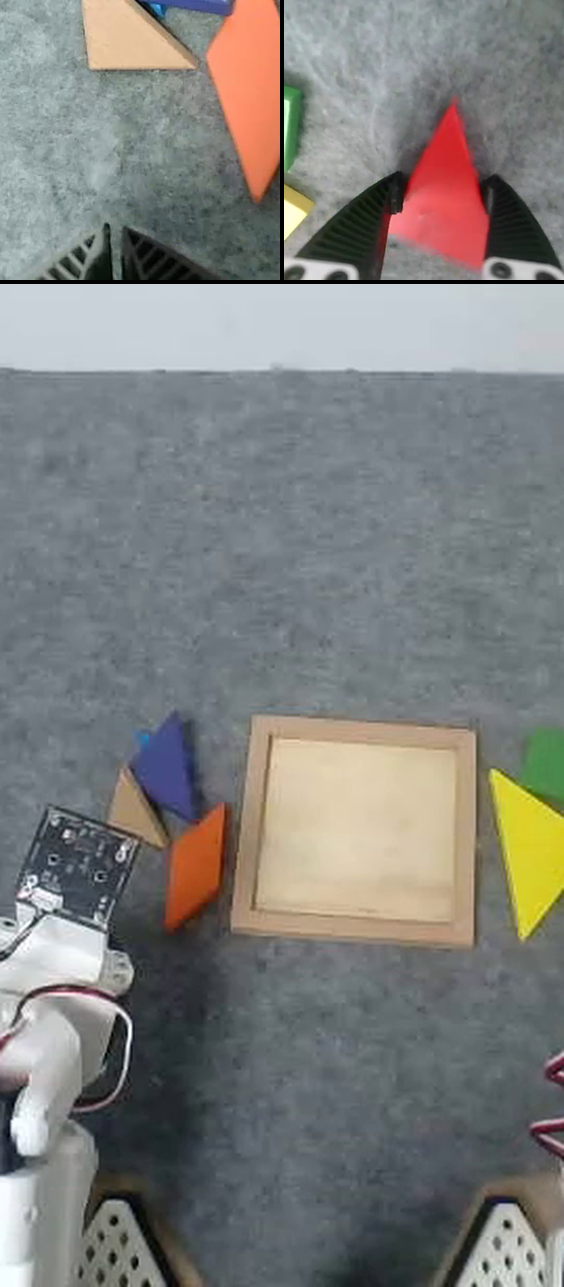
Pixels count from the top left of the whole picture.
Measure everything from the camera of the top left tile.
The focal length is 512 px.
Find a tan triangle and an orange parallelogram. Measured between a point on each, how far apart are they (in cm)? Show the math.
Tan triangle: at (124, 32), depth: about 14.7 cm
Orange parallelogram: at (260, 96), depth: about 14.0 cm
Offset across the image: about 4.2 cm
Depth offset = 14.7 - 14.0 = 0.7 cm
Total distance = sqrt(offset across the image^2 + depth offset^2) = sqrt(4.2^2 + 0.7^2) = 4.3 cm
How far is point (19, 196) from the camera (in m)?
0.148
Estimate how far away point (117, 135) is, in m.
0.150
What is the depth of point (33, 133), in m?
0.153
